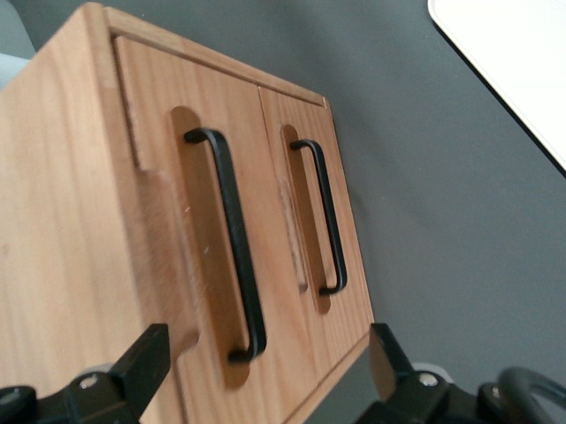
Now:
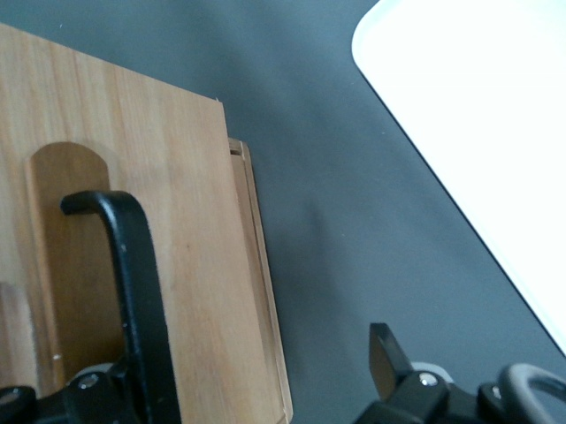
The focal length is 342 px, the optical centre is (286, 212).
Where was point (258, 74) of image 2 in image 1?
[337, 36]
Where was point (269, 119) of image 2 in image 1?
[348, 75]
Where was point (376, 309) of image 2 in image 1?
[453, 230]
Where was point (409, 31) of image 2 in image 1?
out of view
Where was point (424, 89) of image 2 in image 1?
[497, 32]
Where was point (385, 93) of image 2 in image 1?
[459, 40]
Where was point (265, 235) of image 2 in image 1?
[347, 177]
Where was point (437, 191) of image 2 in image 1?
[509, 120]
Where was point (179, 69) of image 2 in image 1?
[260, 39]
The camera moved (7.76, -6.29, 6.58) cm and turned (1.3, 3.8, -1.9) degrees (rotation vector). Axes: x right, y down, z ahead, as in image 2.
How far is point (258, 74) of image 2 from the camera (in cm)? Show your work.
In image 1: (337, 36)
Lens distortion: small
With the camera's turn undone = (337, 36) rotated by (-1.3, -3.8, 1.9) degrees = (319, 48)
Parallax in x = 319 - 258 = 61 px
Pixels from centre = 319 - 286 = 33 px
Depth = (focal length × move right - pixels from centre × move ahead) / parallax = (342 × 7.76 - 33 × 6.58) / 61 = (2653.92 - 217.14) / 61 = 2436.78 / 61 = 39.9 cm
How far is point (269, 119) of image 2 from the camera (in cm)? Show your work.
In image 1: (348, 75)
Lens distortion: small
With the camera's turn undone = (348, 75) rotated by (-1.3, -3.8, 1.9) degrees = (329, 87)
Parallax in x = 329 - 269 = 60 px
Pixels from centre = 329 - 286 = 43 px
Depth = (focal length × move right - pixels from centre × move ahead) / parallax = (342 × 7.76 - 43 × 6.58) / 60 = (2653.92 - 282.94) / 60 = 2370.98 / 60 = 39.5 cm
